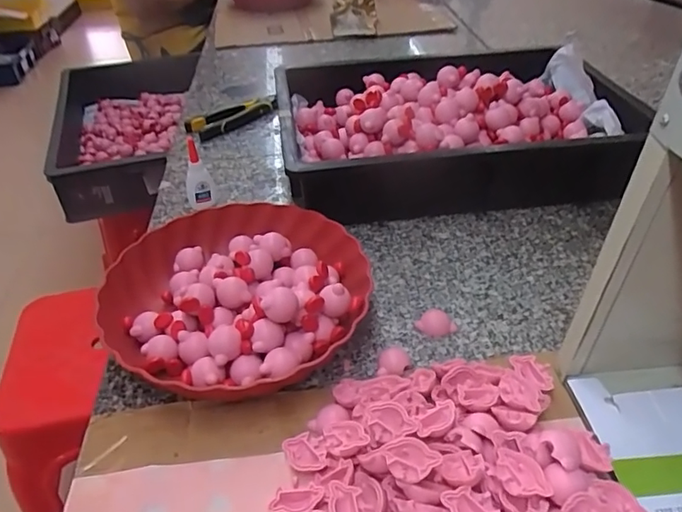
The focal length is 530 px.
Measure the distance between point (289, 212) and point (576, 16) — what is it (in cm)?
88.7

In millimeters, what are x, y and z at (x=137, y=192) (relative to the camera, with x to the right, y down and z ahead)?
(-395, -124, 1012)

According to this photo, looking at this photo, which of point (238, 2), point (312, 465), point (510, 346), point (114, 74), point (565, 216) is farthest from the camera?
point (114, 74)

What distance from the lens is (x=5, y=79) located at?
239.6 cm

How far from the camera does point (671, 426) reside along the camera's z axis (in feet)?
1.257

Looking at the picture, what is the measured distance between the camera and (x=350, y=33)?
3.508 ft

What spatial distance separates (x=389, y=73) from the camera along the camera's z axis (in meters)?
0.739

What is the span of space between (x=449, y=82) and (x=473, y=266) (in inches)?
10.42

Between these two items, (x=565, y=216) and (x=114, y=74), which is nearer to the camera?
(x=565, y=216)

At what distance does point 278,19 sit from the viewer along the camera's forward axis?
116.7 centimetres

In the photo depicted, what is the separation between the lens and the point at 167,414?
0.415 meters

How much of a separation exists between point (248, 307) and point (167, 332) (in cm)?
7.2

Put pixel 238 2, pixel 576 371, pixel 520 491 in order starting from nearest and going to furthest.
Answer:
pixel 520 491, pixel 576 371, pixel 238 2

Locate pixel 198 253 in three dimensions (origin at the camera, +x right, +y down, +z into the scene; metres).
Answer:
(-0.146, -0.003, 0.533)

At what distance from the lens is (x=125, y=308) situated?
1.557 ft

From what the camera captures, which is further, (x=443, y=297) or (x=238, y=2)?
(x=238, y=2)

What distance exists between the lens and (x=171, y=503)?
1.182 ft

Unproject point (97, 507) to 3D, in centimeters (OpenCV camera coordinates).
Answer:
(-16.7, 17.3, 35.9)

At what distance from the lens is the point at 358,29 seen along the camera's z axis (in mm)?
1064

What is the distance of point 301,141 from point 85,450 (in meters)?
0.420

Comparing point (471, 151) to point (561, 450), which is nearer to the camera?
point (561, 450)

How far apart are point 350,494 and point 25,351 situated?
0.673 metres

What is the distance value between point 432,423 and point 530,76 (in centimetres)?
59.0
